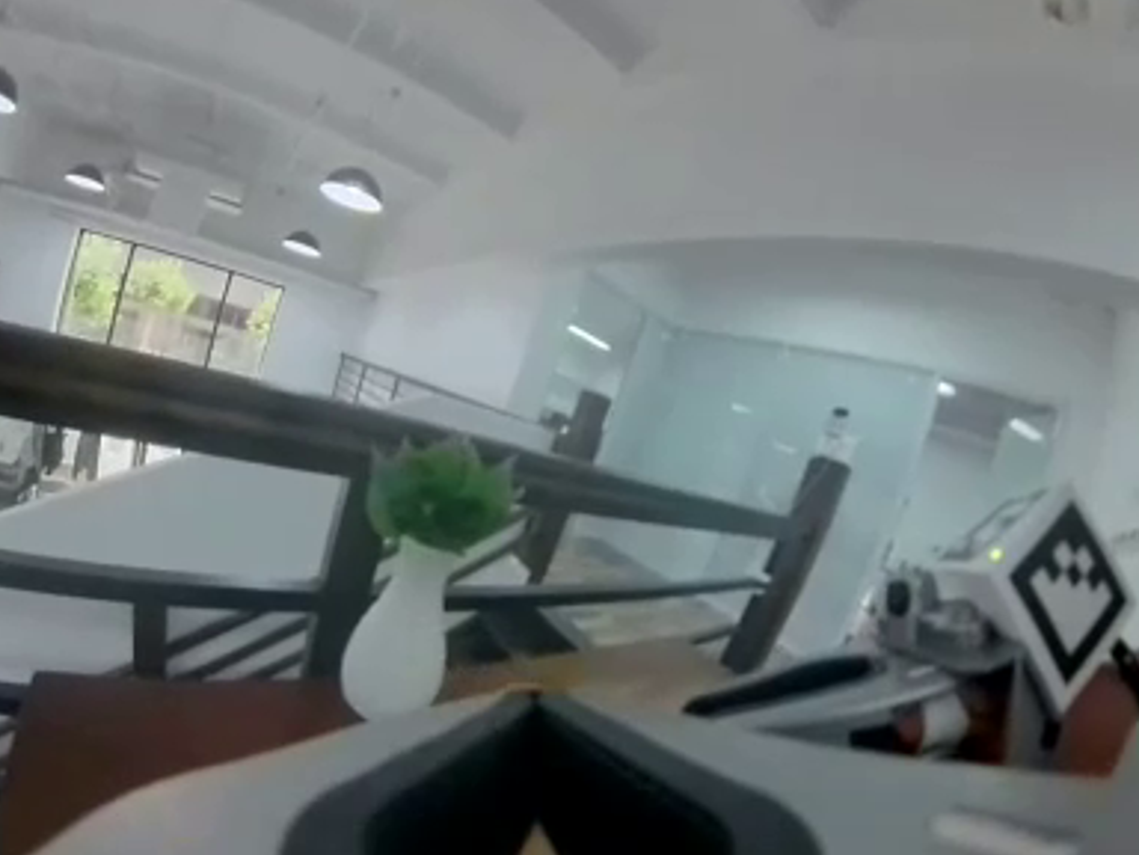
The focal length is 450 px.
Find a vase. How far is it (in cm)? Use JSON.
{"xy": [393, 657], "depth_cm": 38.9}
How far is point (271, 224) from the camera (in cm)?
548.8
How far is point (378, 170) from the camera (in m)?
4.820
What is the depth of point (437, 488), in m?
0.367
